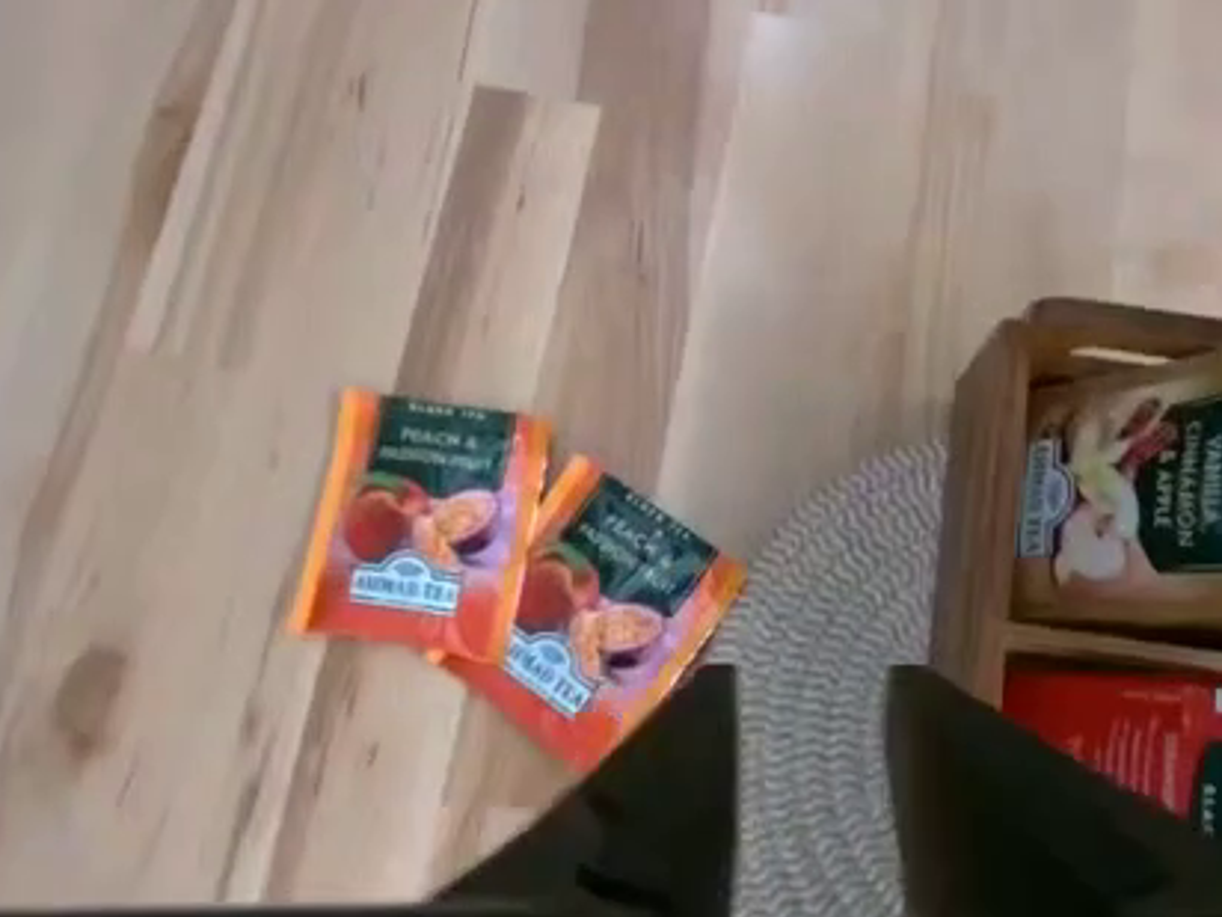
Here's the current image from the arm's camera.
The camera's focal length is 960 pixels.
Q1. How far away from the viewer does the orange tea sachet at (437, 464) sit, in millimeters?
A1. 294

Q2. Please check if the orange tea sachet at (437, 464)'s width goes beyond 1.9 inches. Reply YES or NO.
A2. YES

